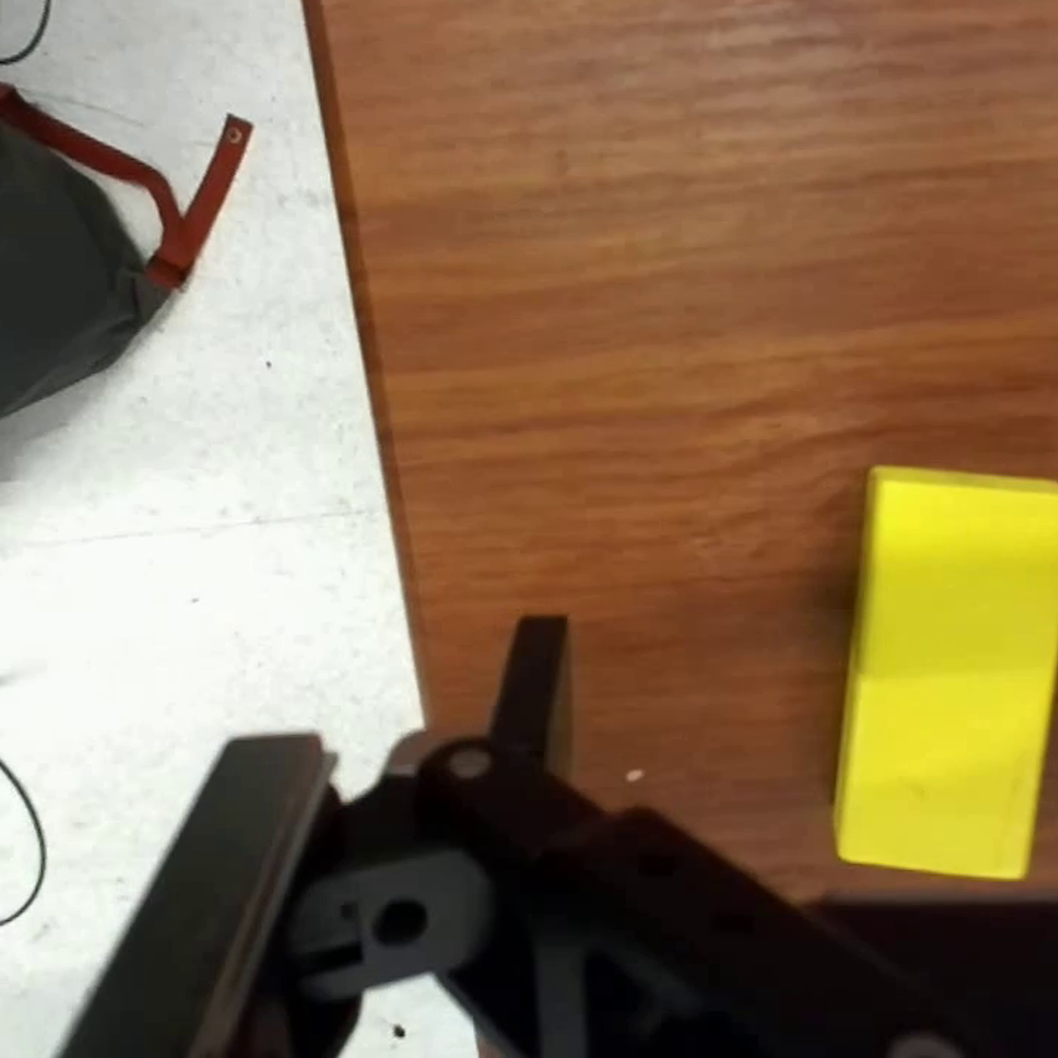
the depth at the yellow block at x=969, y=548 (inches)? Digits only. 6.0
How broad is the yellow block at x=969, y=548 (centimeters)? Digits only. 2.9
